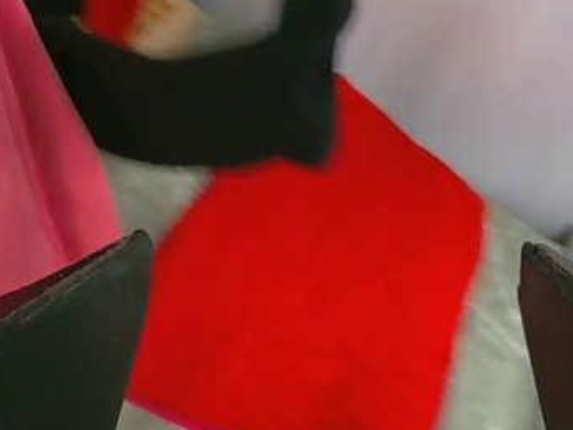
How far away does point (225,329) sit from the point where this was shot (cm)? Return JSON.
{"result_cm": 41.1}
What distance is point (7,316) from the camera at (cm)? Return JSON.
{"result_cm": 10.2}
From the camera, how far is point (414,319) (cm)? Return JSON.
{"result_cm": 46.1}
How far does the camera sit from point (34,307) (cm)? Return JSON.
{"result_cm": 10.6}
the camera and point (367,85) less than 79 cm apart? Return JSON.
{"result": true}
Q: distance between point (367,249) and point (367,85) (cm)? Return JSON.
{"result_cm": 21.5}
